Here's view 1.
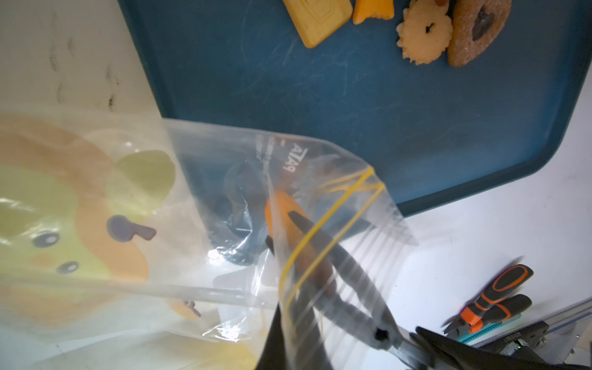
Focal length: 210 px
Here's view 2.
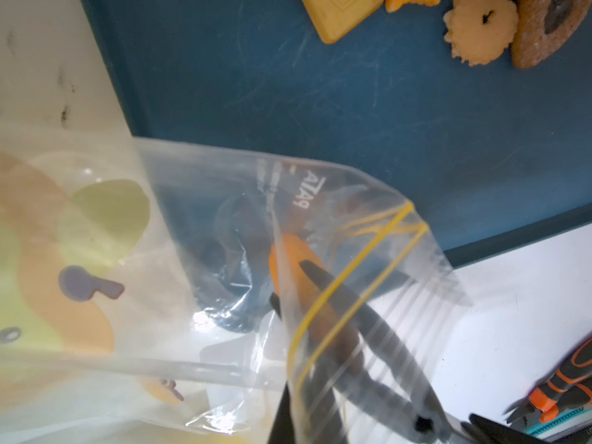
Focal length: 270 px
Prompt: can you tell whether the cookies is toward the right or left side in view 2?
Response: right

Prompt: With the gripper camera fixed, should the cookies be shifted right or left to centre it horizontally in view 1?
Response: left

